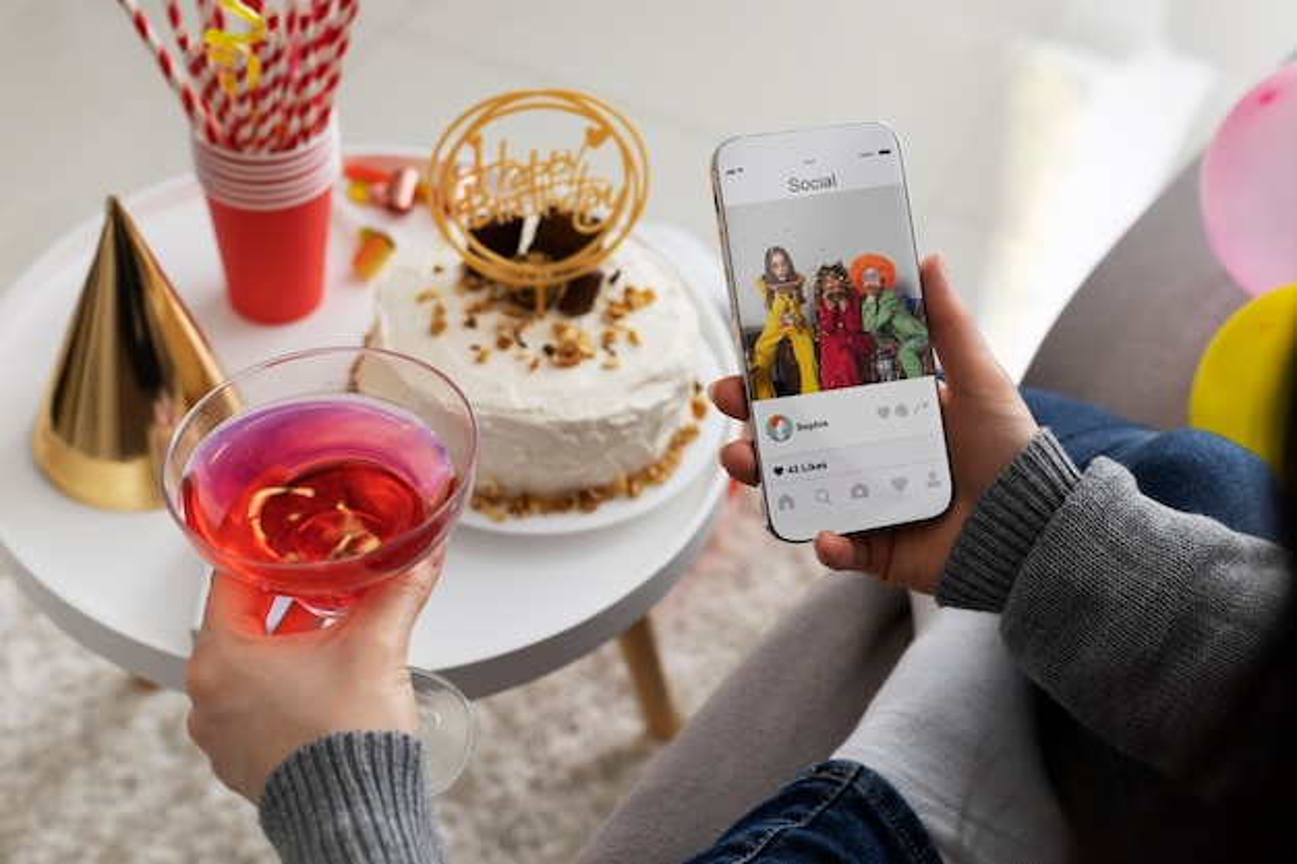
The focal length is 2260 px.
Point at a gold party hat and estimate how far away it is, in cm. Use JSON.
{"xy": [123, 380], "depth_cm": 97.7}
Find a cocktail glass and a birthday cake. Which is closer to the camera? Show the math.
Cocktail glass: at (332, 494), depth ~ 81.8 cm
Birthday cake: at (552, 351), depth ~ 100.7 cm
Depths: 81.8 < 100.7
Closer: cocktail glass
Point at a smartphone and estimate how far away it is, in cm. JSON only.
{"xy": [833, 330], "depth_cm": 86.5}
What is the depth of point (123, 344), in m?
0.971
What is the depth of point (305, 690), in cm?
74.3
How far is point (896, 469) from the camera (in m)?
0.863
